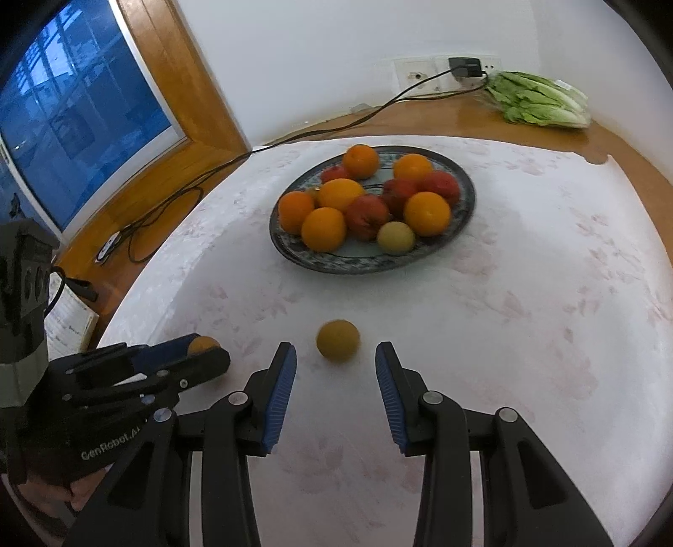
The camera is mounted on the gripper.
**Question:** Does the pale fruit located at x=395, y=237 measure less than 1.1 centimetres from side to side?
**Answer:** No.

**Question:** Which object lies further away from the lens, the plate located at x=294, y=249 or the pale fruit located at x=395, y=237?
**Answer:** The plate.

**Question:** How far do you reckon the plate located at x=294, y=249 is from the pale fruit located at x=395, y=237? A rough figure will do. Write numbers in words.
**Answer:** Eight centimetres.

